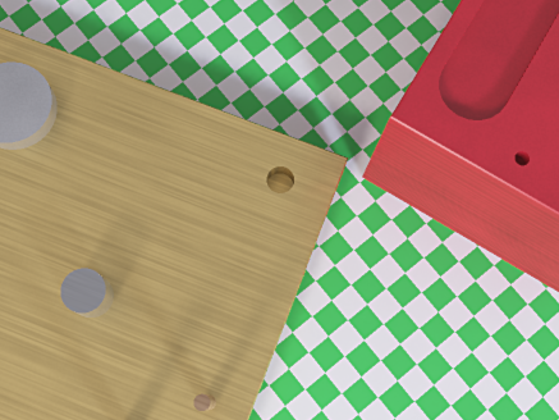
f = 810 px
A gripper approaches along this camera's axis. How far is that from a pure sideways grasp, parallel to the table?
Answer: around 77°
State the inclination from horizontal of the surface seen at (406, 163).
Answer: around 90°
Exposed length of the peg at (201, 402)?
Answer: around 4 cm
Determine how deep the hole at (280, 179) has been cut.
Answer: around 1 cm
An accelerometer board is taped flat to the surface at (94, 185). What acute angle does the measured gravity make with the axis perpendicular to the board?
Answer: around 0°
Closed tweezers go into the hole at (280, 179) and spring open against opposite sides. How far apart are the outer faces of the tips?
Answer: around 1 cm
